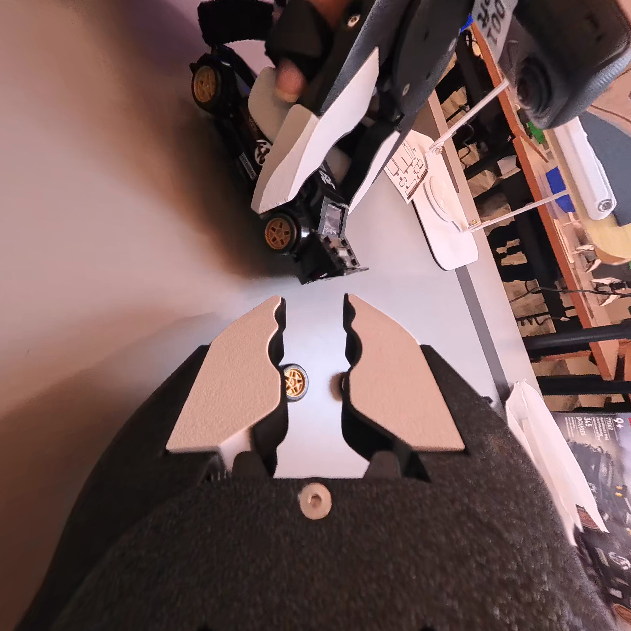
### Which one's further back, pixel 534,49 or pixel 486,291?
Looks like pixel 486,291.

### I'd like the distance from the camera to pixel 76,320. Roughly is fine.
About 12cm from the camera.

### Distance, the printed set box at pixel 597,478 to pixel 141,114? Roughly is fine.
roughly 65cm

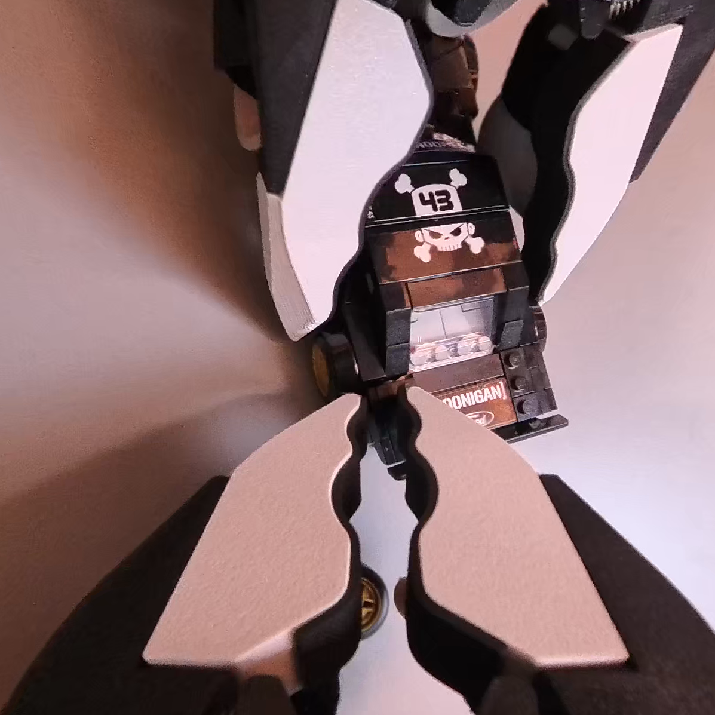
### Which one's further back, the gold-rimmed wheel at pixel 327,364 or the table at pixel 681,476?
Looks like the table.

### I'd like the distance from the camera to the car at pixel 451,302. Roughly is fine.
About 14cm from the camera.

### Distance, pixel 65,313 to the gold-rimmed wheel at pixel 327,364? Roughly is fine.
roughly 8cm

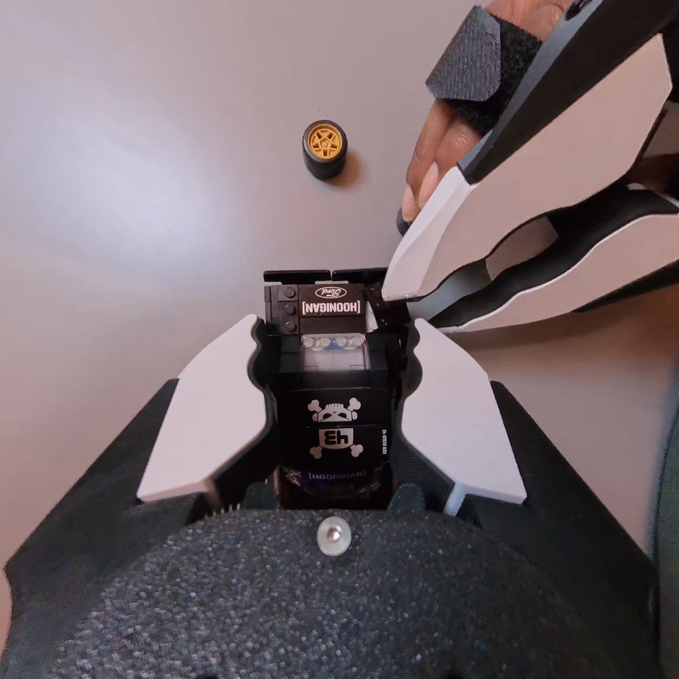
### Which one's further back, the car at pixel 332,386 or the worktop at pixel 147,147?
Looks like the worktop.

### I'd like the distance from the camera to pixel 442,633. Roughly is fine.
About 4cm from the camera.

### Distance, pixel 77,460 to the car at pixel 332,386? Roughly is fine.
roughly 15cm

